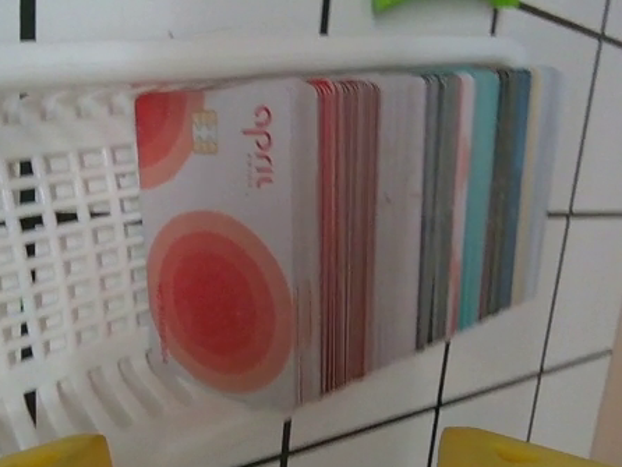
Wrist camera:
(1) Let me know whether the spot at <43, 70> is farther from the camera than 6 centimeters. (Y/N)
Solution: Y
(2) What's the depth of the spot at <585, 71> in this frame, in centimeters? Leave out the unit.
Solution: 31.9
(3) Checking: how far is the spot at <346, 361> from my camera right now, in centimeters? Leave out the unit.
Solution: 15.5
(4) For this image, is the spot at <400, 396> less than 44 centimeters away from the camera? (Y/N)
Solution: Y
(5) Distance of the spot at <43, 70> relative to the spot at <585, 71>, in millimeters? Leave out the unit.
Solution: 288
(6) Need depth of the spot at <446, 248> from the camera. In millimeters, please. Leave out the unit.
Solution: 175
